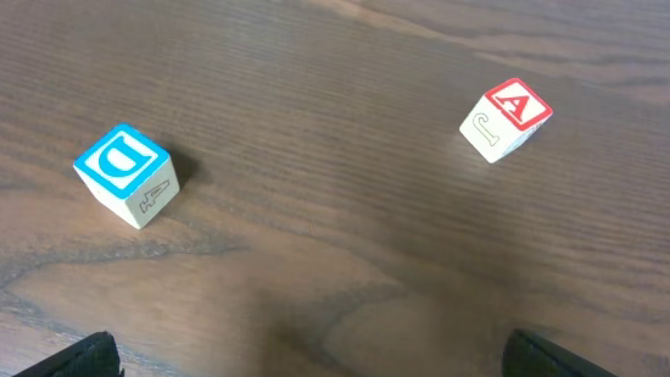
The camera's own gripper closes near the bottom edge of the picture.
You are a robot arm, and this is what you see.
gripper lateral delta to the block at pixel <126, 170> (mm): left: 76
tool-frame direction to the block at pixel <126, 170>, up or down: up
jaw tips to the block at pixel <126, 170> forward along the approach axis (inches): 3
